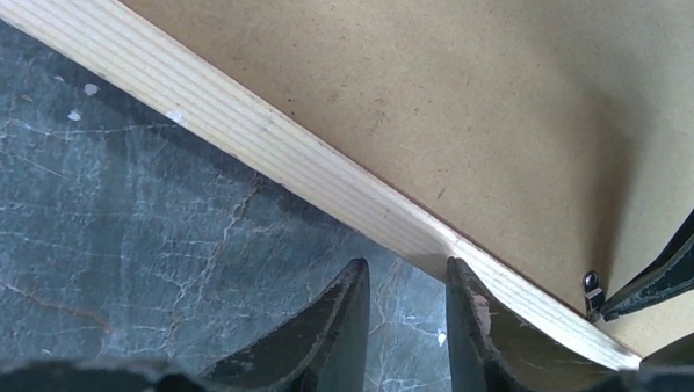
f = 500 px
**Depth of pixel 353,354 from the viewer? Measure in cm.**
Roughly 10.5cm.

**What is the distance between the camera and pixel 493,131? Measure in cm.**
Roughly 15.7cm.

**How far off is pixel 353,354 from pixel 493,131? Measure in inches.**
Roughly 3.5in.

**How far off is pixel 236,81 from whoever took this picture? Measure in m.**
Roughly 0.121m.

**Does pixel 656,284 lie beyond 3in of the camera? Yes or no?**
Yes.

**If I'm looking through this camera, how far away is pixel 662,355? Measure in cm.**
Roughly 17.2cm.

